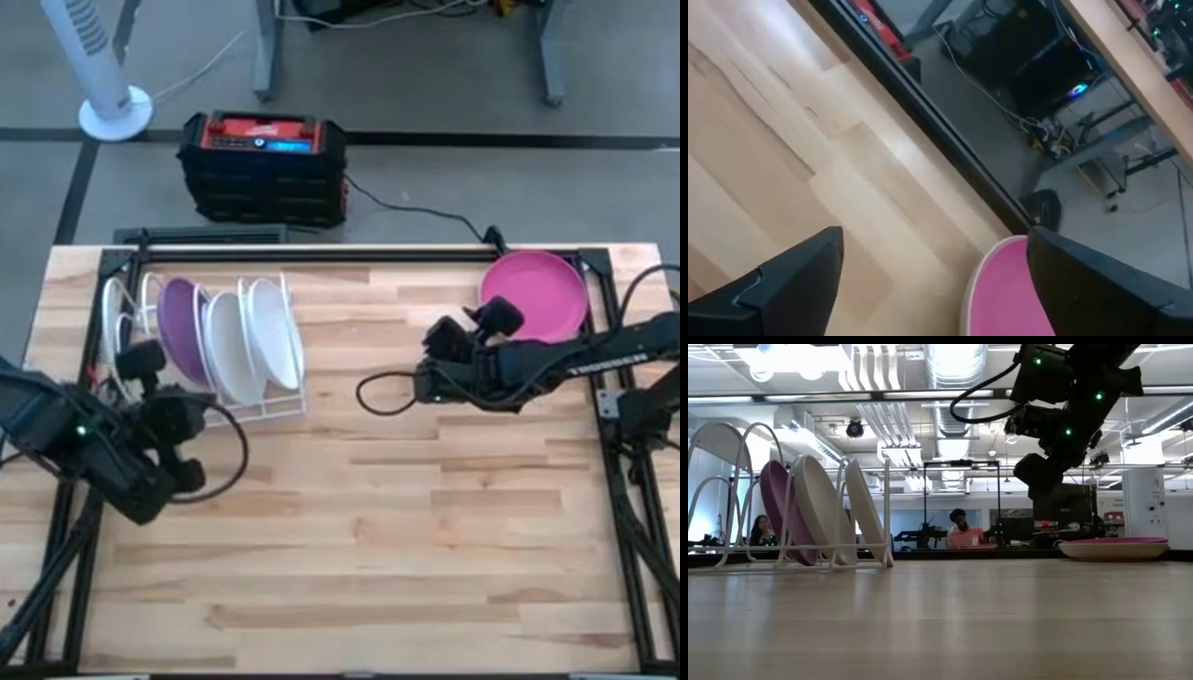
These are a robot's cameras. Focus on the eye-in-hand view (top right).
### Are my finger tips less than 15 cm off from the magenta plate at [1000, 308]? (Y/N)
N

